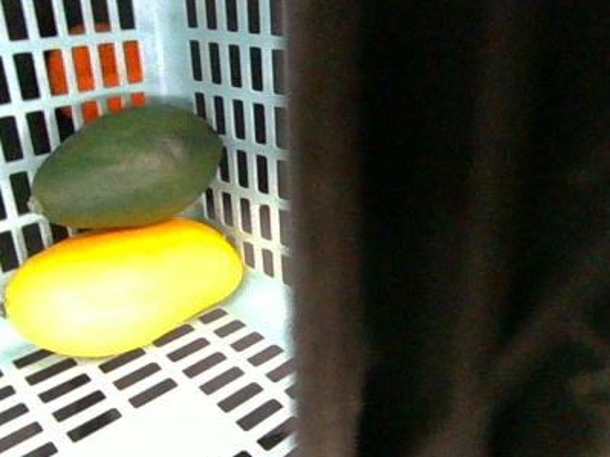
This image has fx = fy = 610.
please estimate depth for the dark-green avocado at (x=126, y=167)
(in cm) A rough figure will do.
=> Close to 27 cm.
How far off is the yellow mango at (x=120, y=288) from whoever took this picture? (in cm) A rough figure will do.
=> Around 28 cm.
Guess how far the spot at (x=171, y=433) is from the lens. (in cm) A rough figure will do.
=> I'd say 26 cm.
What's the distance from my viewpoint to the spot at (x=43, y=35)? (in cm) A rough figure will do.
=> The camera is 28 cm from the spot at (x=43, y=35).
